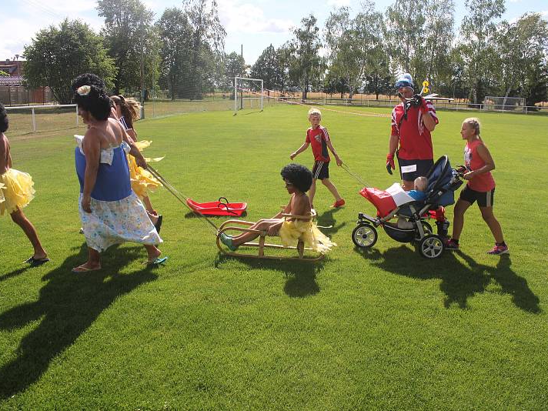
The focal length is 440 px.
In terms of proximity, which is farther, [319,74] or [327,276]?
[319,74]

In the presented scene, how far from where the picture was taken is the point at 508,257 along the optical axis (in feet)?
18.7

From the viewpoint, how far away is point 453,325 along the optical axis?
3979mm

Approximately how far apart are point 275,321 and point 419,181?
2.85 meters

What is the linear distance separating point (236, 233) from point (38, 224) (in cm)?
314

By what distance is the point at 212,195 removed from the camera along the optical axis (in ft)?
28.8

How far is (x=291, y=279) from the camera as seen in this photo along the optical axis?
492 centimetres

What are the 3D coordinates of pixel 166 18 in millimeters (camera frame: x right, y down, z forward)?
(-14064, -24551, 57051)

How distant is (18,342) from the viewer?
3.66 meters

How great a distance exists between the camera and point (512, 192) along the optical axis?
31.2 feet

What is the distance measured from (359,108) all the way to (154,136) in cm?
3820

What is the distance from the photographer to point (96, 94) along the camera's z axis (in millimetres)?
4366

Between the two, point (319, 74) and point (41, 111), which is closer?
point (41, 111)

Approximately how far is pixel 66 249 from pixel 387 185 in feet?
22.4

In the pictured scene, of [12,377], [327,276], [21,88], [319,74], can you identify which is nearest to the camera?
[12,377]

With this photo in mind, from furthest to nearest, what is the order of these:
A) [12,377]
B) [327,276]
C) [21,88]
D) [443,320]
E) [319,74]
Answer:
1. [319,74]
2. [21,88]
3. [327,276]
4. [443,320]
5. [12,377]

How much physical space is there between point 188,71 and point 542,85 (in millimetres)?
54270

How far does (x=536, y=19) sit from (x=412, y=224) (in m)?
67.2

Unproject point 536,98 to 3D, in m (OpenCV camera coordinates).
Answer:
(40.89, -16.58, 67.54)

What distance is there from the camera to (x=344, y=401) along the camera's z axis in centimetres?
303

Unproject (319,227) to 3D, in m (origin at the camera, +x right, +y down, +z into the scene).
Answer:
(0.72, 0.34, 6.84)

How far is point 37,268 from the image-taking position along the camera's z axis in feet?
16.9

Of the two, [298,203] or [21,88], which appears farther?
[21,88]
